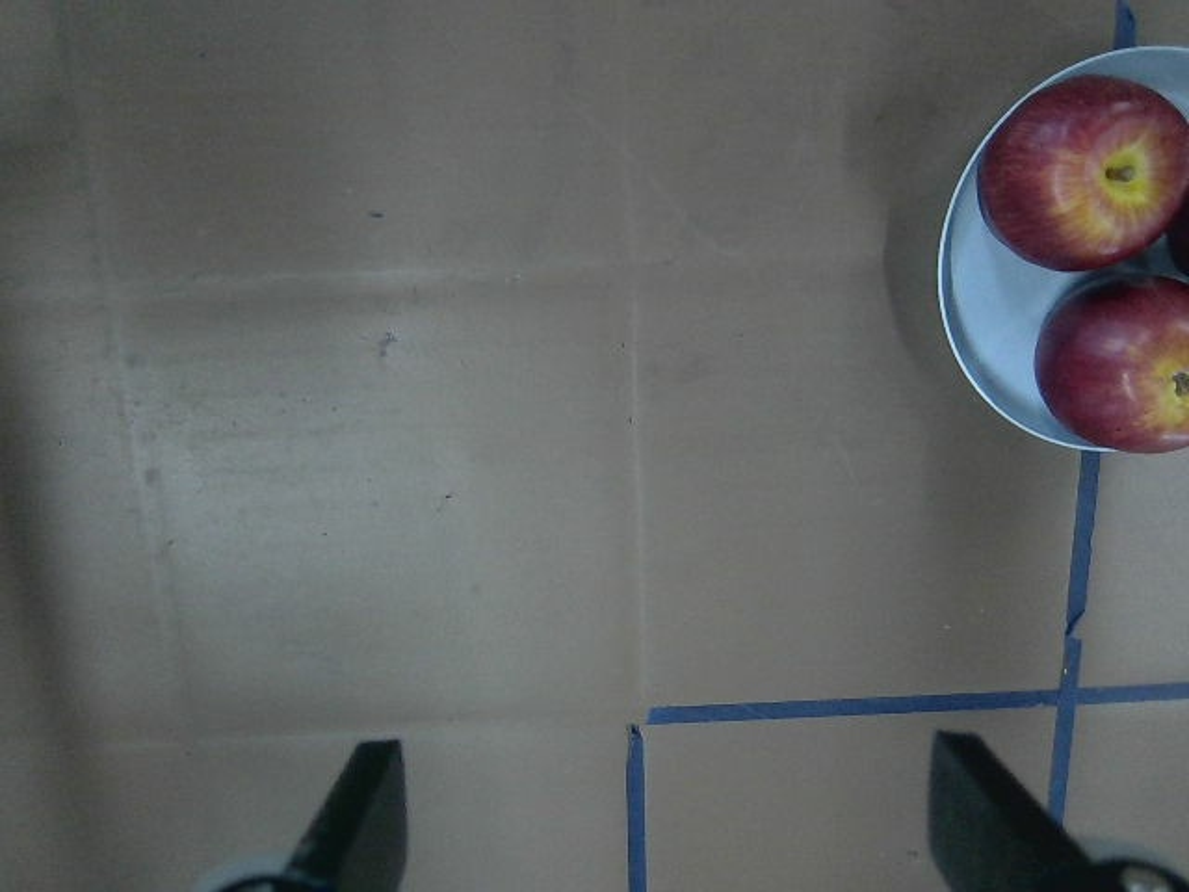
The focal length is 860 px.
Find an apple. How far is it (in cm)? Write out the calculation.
Position in the image: (1084, 171)
Edge pixels: (1083, 77), (1083, 270)
Size in the image = 270 - 77 = 193 px
Physical size ~ 7.6 cm
Distance from the camera = focal length * physical size / size in the image = 860 * 7.6 / 193 = 33.9 cm
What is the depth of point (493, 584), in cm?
44.4
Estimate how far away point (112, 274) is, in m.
0.405
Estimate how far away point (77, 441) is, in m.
0.423
